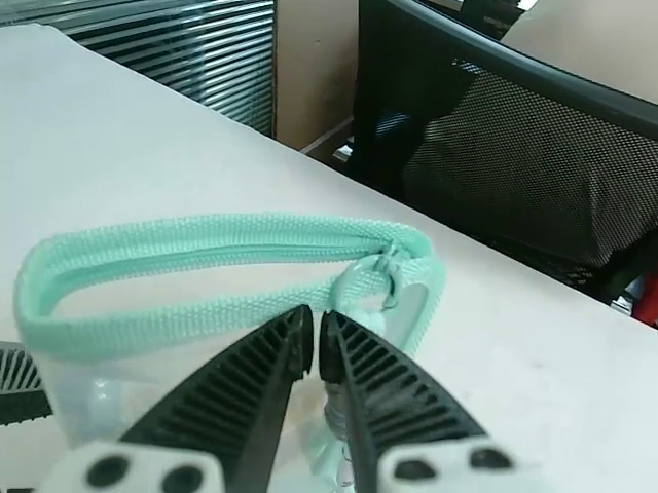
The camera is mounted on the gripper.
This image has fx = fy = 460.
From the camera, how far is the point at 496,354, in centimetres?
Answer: 40.2
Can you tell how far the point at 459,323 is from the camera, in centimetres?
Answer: 41.9
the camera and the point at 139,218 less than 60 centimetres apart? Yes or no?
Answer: Yes
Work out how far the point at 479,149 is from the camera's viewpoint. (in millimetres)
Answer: 601
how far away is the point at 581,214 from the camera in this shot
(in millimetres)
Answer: 591
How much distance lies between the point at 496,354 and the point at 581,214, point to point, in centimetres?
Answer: 28.8
